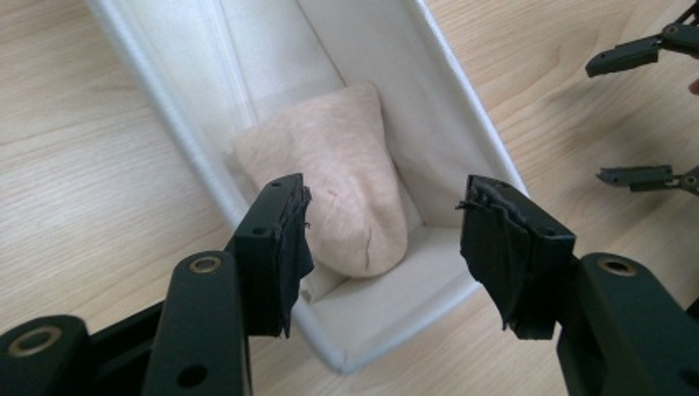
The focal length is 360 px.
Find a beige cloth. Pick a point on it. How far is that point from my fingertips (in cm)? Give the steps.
Where the fingertips would meet: pixel (381, 204), depth ≈ 11.2 cm
Beige cloth: pixel (322, 141), depth ≈ 18.1 cm
Forward = object depth - fingertip depth = 18.1 - 11.2 = 6.9 cm
Right of the fingertips ≈ -2.4 cm
Down from the fingertips ≈ -3.1 cm
Distance = sqrt(forward^2 + right^2 + down^2) = sqrt(6.9^2 + (-2.4)^2 + (-3.1)^2) = 7.9 cm
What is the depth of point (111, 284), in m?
0.188
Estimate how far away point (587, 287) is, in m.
0.064
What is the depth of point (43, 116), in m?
0.186
